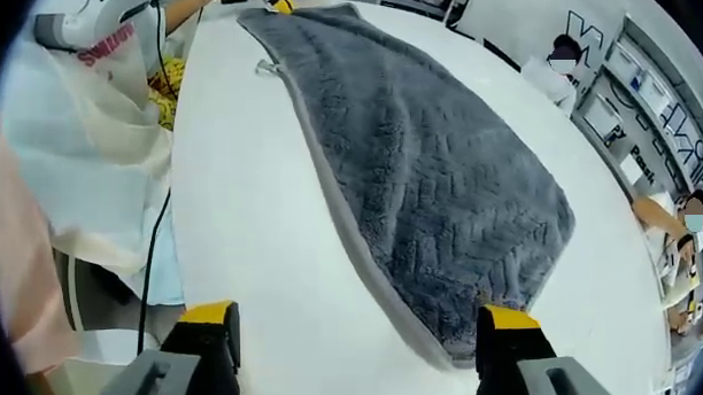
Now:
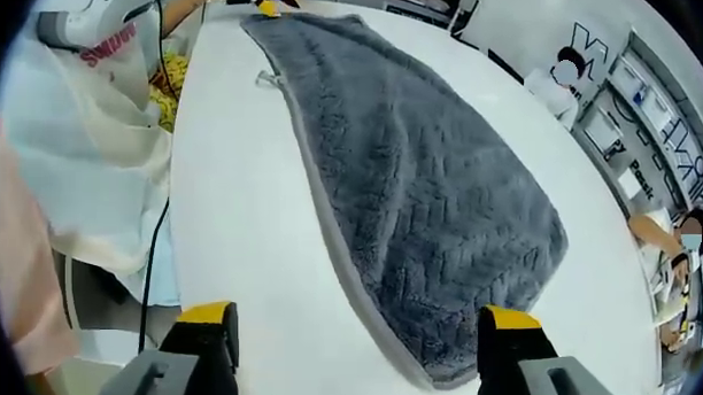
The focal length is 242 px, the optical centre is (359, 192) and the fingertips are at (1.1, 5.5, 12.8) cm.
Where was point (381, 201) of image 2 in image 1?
[388, 174]
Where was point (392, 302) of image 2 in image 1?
[404, 275]
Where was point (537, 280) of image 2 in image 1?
[548, 255]
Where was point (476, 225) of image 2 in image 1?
[483, 200]
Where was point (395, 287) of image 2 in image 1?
[407, 260]
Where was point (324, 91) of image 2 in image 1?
[324, 76]
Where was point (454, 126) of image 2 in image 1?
[455, 108]
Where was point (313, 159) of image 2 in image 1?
[316, 137]
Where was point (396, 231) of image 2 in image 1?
[404, 204]
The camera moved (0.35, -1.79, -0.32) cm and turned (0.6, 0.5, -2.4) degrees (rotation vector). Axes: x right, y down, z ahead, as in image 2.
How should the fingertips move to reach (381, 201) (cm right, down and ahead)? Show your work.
Match in image 1: (388, 174)
Lens distortion: small
Corrected for the turn = (388, 174) rotated by (-0.6, -0.5, 2.4) degrees = (387, 178)
Shift in y = 178 - 201 = -23 px
Pixels from centre = 178 - 192 = -14 px
Depth = (focal length × move down - pixels from centre × move ahead) / shift = (242 × (-1.79) - (-14) × (-0.32)) / (-23) = (-433.18 - 4.48) / (-23) = -437.66 / (-23) = 19.0 cm
Right of the camera = (x - centre x) × depth / focal length = (381 - 359) × 19.0 / 242 = 1.7 cm
Down from the camera = (y - centre y) × depth / focal length = (201 - 192) × 19.0 / 242 = 0.7 cm
Offset = (right, down, depth) - fingertips = (1.7, 0.7, 19.0) - (1.1, 5.5, 12.8) = (0.6, -4.8, 6.2) cm
Between the fingers? no
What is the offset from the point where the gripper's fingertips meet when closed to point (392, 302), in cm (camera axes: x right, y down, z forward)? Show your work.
Match in image 1: (404, 275)
Lens distortion: too large to triangulate
Depth by eye ≈ 15.1 cm
Right of the camera ≈ 2.2 cm
Down from the camera ≈ 7.5 cm
Offset = (right, down, depth) - fingertips = (2.2, 7.5, 15.1) - (1.1, 5.5, 12.8) = (1.1, 2.0, 2.3) cm
Between the fingers? no
